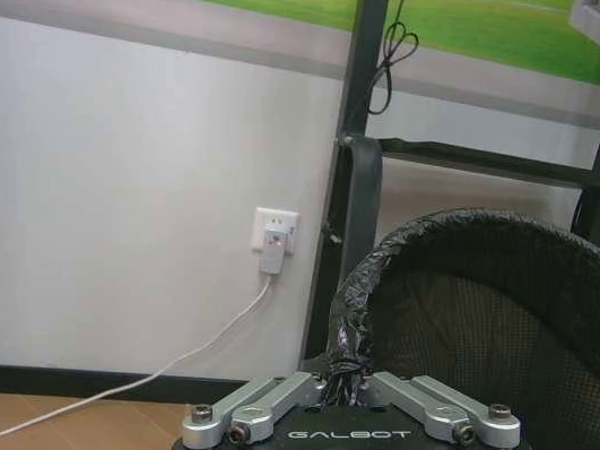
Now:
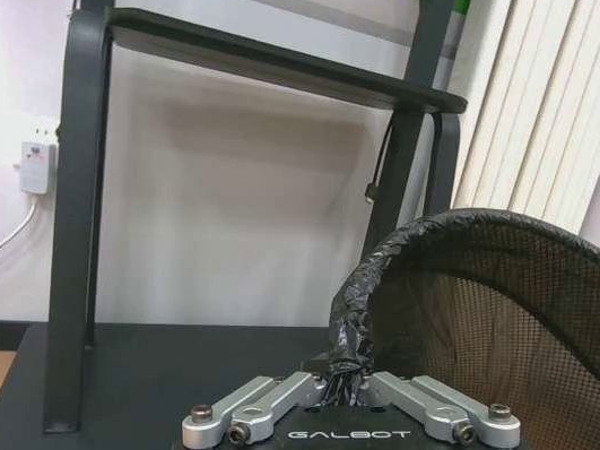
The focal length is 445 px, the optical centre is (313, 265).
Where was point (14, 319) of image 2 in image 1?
[237, 379]
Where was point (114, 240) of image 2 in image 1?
hidden
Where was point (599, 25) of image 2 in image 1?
out of view
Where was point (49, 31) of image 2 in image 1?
[291, 142]
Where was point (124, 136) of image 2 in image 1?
hidden
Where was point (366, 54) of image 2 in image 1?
[550, 138]
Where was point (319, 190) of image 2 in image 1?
hidden
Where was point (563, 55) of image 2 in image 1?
out of view
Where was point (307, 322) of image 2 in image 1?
hidden
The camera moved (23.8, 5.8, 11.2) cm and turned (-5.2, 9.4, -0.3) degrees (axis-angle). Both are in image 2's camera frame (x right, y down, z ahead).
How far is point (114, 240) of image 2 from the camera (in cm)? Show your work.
In image 1: hidden, so can't triangulate
Depth by eye: about 82.2 cm
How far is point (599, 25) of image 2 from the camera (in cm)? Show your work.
In image 1: out of view, so can't triangulate
Depth by eye: about 81.6 cm
